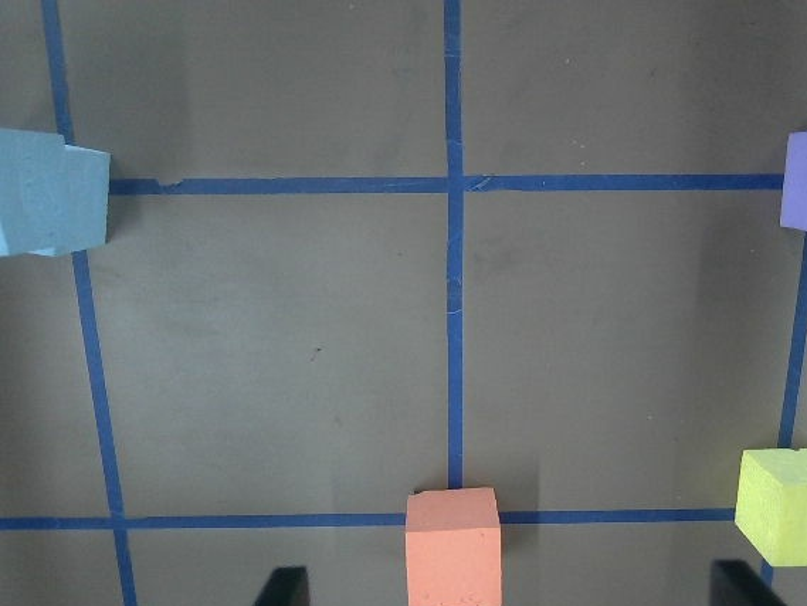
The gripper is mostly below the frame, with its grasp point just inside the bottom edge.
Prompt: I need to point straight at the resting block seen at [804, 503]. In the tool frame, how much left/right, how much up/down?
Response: Move 20.8 cm right and 7.1 cm down.

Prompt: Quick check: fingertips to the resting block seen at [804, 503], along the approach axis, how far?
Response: 25.5 cm forward.

